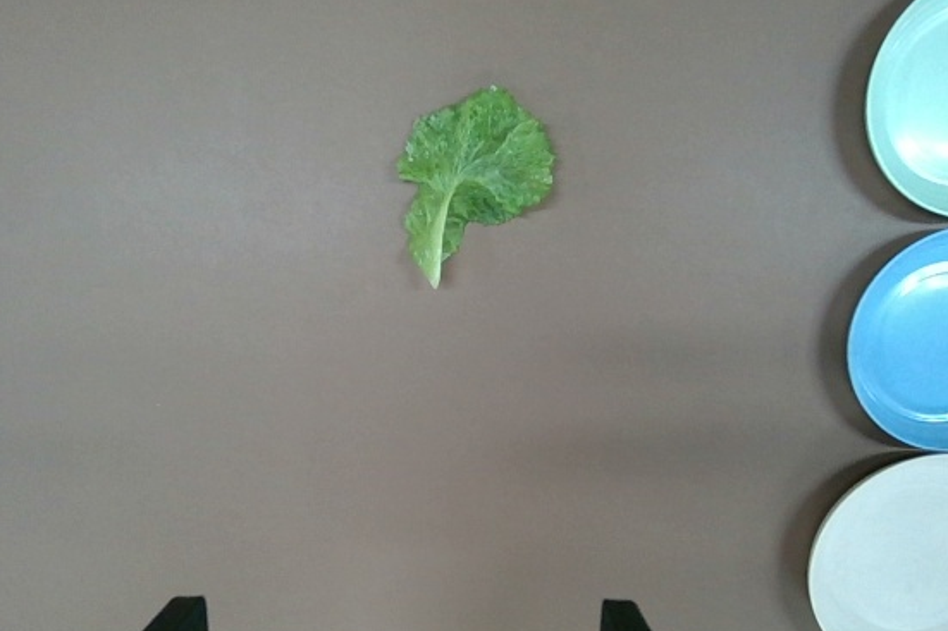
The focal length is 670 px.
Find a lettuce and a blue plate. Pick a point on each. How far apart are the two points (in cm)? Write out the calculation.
Lettuce: at (477, 159), depth ≈ 56.4 cm
Blue plate: at (919, 330), depth ≈ 58.5 cm
Gap across the image ≈ 41.8 cm
Depth gap = 58.5 − 56.4 = 2.1 cm
Distance = √(gap across the image² + depth gap²) = √(41.8² + 2.1²) = 41.9 cm
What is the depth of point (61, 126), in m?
0.587
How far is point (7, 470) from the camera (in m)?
0.651
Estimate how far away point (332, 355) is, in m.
0.618
